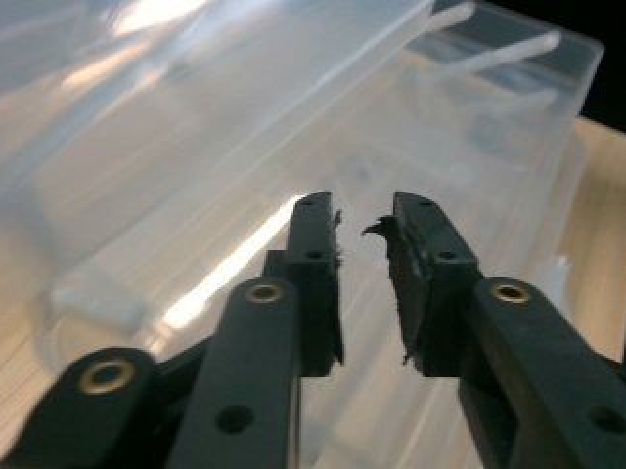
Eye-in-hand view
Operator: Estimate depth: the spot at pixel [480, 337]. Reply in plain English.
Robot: Its depth is about 73 mm.
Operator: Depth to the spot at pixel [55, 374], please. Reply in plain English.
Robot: Roughly 265 mm.
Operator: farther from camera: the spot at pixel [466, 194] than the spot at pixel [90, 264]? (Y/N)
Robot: Y
